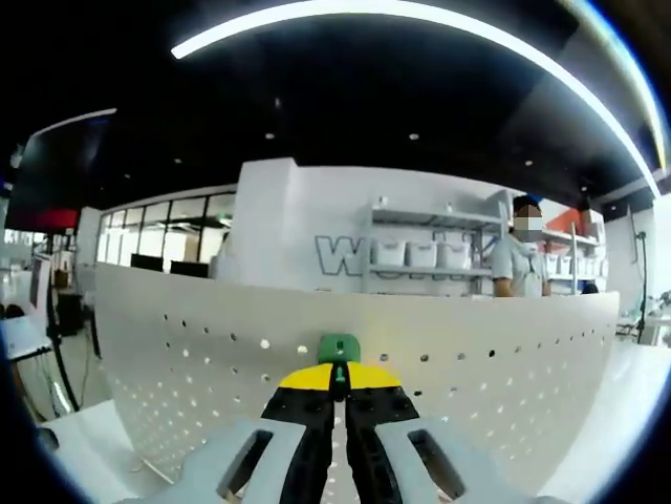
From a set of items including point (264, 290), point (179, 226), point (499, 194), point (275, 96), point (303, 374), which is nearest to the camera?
point (303, 374)

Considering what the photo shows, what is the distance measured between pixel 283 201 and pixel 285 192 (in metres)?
0.110

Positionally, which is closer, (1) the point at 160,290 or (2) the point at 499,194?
(1) the point at 160,290

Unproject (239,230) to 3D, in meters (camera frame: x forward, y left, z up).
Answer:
(2.511, 1.224, 0.364)

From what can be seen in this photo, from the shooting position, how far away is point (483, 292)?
2.311 meters

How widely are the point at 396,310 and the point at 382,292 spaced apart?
251.2 cm

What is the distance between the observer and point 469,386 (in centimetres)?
11.6

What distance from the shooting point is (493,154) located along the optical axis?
80.05 inches

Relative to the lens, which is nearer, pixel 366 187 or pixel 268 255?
pixel 268 255

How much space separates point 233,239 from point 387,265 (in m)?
1.833

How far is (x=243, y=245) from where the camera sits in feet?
8.170

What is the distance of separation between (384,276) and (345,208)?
95.7 centimetres

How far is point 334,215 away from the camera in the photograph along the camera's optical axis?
106.73 inches

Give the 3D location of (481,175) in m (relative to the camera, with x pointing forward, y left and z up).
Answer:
(2.471, -1.974, 1.173)

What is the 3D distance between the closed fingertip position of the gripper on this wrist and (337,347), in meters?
0.015

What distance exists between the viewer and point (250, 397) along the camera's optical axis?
0.131 m

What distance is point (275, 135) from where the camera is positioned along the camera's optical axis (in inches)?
87.92

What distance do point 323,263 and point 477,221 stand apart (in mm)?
1879

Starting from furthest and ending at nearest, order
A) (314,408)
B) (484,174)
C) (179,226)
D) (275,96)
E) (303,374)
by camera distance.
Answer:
(179,226)
(484,174)
(275,96)
(303,374)
(314,408)

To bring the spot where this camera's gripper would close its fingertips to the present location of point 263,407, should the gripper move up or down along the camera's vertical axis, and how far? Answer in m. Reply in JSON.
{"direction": "down", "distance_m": 0.053}

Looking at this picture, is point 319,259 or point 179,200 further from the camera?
point 179,200

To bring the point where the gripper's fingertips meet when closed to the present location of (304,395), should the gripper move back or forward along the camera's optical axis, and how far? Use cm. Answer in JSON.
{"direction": "back", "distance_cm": 5.4}

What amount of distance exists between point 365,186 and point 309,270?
126.1cm

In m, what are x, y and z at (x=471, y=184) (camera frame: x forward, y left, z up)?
(2.527, -1.796, 1.037)

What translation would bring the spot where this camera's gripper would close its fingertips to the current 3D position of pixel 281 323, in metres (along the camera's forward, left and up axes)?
(0.006, 0.048, 0.015)

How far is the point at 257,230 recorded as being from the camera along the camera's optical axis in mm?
2504

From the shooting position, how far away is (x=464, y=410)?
4.49 inches
